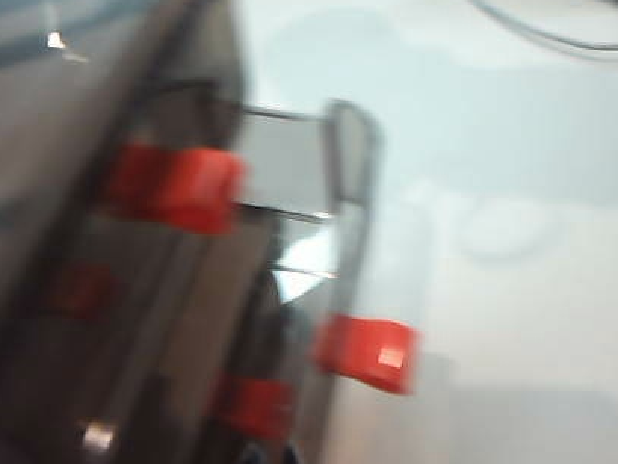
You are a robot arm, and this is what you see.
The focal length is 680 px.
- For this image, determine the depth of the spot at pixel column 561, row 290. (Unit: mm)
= 262
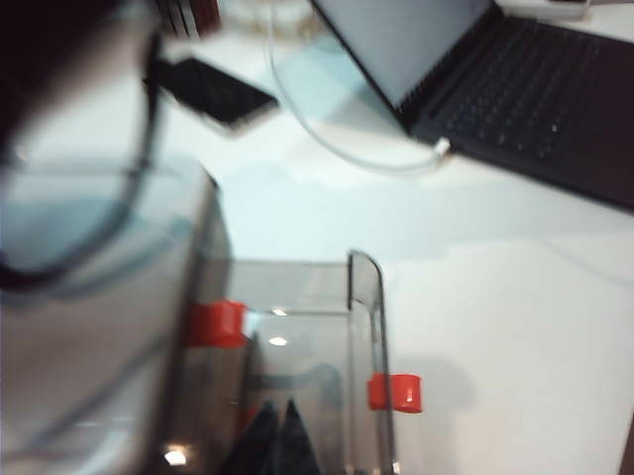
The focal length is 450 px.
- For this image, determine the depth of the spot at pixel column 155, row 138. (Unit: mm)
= 459
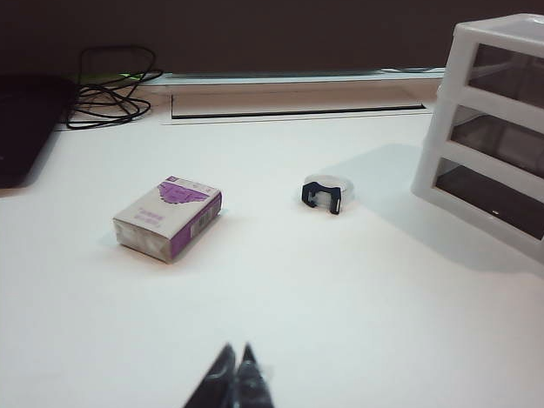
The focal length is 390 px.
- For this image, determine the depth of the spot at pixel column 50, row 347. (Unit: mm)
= 246
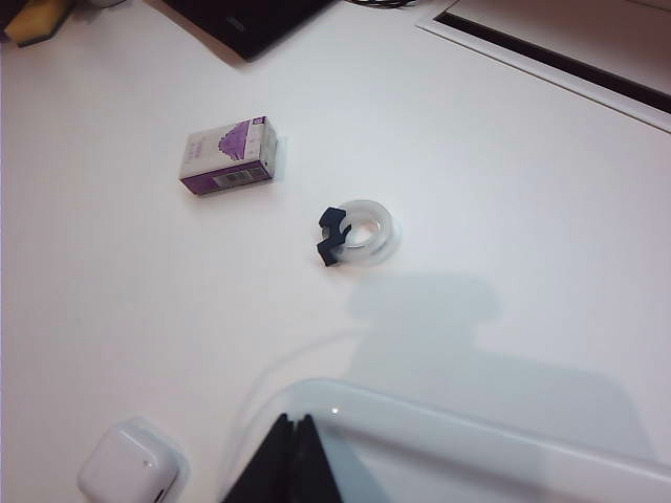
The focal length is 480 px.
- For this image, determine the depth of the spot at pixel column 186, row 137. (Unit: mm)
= 479
